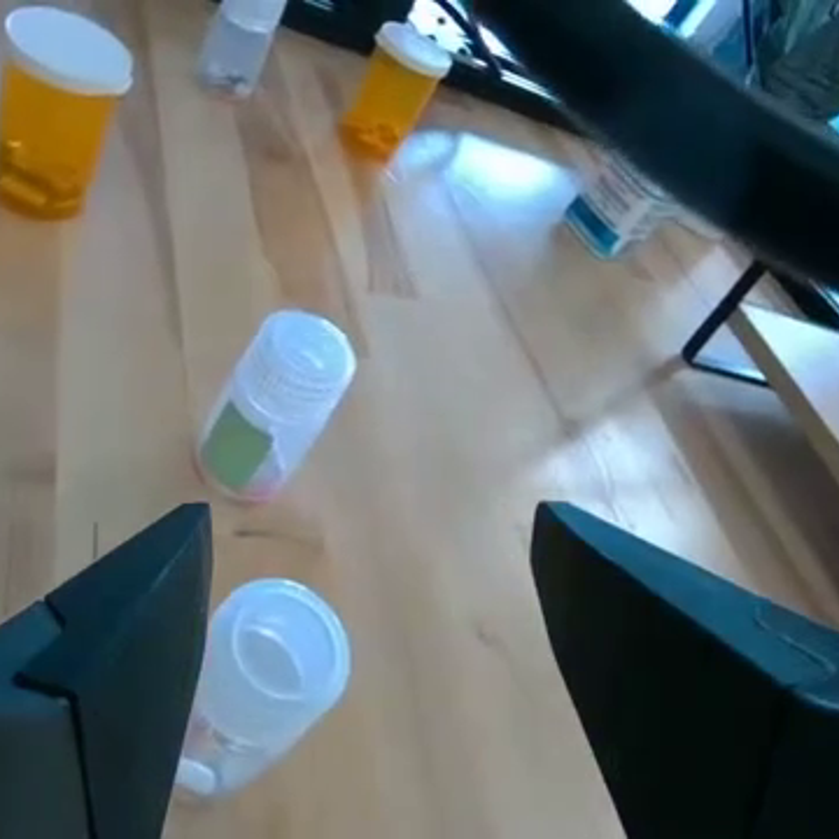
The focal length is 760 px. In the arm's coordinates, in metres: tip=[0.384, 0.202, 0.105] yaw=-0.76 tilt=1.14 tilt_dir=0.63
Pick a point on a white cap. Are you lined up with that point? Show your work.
White cap: at (68, 50)
Where the gripper would land if lowered vertically: (246, 734)
Offset right in the picture ~ -0.094 m
Offset up in the picture ~ 0.228 m
Picture right, in the arm's axes = (cos(yaw), sin(yaw)) = (cos(-0.76), sin(-0.76)) = (0.725, -0.689)
Picture up, in the arm's axes = (-sin(yaw), cos(yaw)) = (0.689, 0.725)
Move = offset right * picture right + offset up * picture up = -0.094 * (0.725, -0.689) + 0.228 * (0.689, 0.725) = (0.089, 0.230) m
Goal = tip + move = (0.384, 0.202) + (0.089, 0.230) = (0.473, 0.432) m
Distance to move = sqrt(0.089**2 + 0.230**2) = 0.247 m
Lined up (within 0.02 m)? 0.247 >= 0.02, so no
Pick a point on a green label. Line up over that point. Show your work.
Green label: at (238, 443)
Where the gripper would land if lowered vertically: (246, 734)
Offset right in the picture ~ -0.004 m
Offset up in the picture ~ 0.101 m
Picture right, in the arm's axes = (cos(yaw), sin(yaw)) = (cos(-0.76), sin(-0.76)) = (0.725, -0.689)
Picture up, in the arm's axes = (-sin(yaw), cos(yaw)) = (0.689, 0.725)
Move = offset right * picture right + offset up * picture up = -0.004 * (0.725, -0.689) + 0.101 * (0.689, 0.725) = (0.067, 0.076) m
Goal = tip + move = (0.384, 0.202) + (0.067, 0.076) = (0.451, 0.278) m
Distance to move = sqrt(0.067**2 + 0.076**2) = 0.101 m
Lined up before the move (within 0.02 m)? 0.101 >= 0.02, so no
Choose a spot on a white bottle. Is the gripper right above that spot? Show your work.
White bottle: at (243, 57)
Where the gripper would land if lowered vertically: (246, 734)
Offset right in the picture ~ -0.027 m
Offset up in the picture ~ 0.398 m
Picture right, in the arm's axes = (cos(yaw), sin(yaw)) = (cos(-0.76), sin(-0.76)) = (0.725, -0.689)
Picture up, in the arm's axes = (-sin(yaw), cos(yaw)) = (0.689, 0.725)
Move = offset right * picture right + offset up * picture up = -0.027 * (0.725, -0.689) + 0.398 * (0.689, 0.725) = (0.255, 0.307) m
Goal = tip + move = (0.384, 0.202) + (0.255, 0.307) = (0.639, 0.509) m
Distance to move = sqrt(0.255**2 + 0.307**2) = 0.399 m
Lined up (within 0.02 m)? 0.399 >= 0.02, so no
